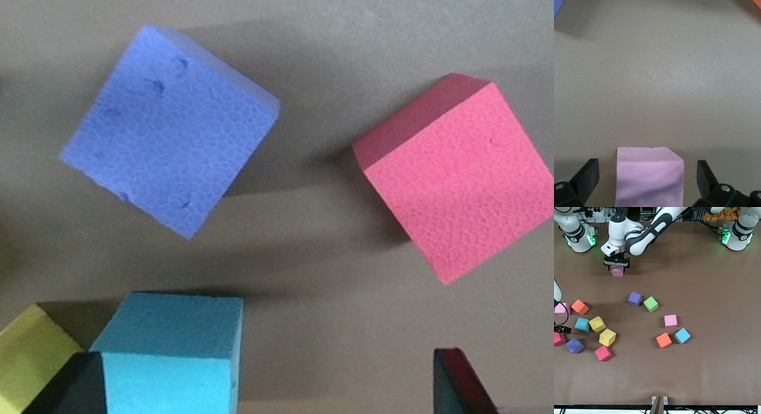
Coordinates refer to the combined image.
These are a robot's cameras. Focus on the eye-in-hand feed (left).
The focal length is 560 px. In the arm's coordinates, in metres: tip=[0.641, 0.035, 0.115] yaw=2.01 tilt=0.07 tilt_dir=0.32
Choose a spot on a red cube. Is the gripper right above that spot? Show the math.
Red cube: at (459, 176)
Spot straight below the gripper: (284, 232)
Error right in the picture ≈ 0.070 m
Error up in the picture ≈ 0.040 m
Picture right, in the arm's axes = (cos(yaw), sin(yaw)) = (cos(2.01), sin(2.01)) = (-0.425, 0.905)
Picture up, in the arm's axes = (-sin(yaw), cos(yaw)) = (-0.905, -0.425)
Move = error right × picture right + error up × picture up = 0.070 × (-0.425, 0.905) + 0.040 × (-0.905, -0.425) = (-0.066, 0.046) m
New position = tip + move = (0.641, 0.035) + (-0.066, 0.046) = (0.575, 0.081) m
Distance to move = √((-0.066)² + 0.046²) = 0.080 m
Lined up (within 0.02 m)? 0.080 ≥ 0.02, so no
